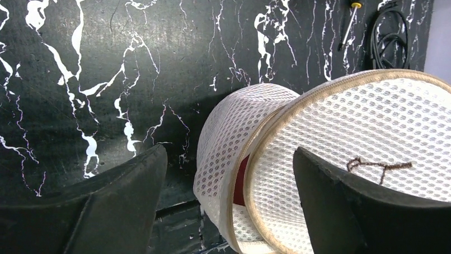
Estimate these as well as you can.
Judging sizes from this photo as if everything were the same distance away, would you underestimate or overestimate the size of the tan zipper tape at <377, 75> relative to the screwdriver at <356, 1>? overestimate
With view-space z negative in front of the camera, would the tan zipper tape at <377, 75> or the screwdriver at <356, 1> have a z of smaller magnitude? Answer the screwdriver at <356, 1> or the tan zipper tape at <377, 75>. the tan zipper tape
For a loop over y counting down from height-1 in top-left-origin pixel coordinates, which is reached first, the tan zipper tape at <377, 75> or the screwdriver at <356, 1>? the tan zipper tape
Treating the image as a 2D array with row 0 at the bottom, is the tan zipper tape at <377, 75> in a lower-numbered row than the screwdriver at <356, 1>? yes
